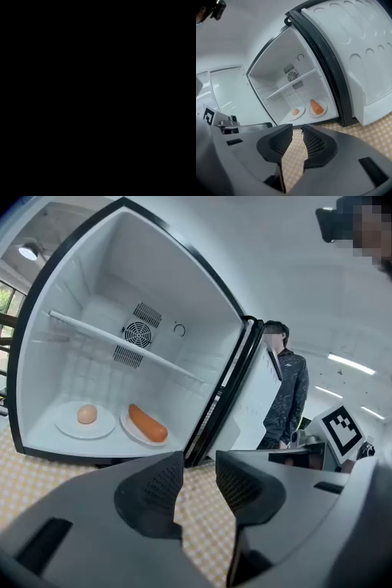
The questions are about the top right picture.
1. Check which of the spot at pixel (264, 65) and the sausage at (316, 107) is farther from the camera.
spot at pixel (264, 65)
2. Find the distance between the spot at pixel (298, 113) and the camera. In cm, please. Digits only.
39.7
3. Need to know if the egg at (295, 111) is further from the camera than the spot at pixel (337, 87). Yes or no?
yes
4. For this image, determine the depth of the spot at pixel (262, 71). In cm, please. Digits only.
35.8
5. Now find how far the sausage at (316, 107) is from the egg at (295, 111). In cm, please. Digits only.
17.8
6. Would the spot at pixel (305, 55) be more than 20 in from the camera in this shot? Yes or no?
no
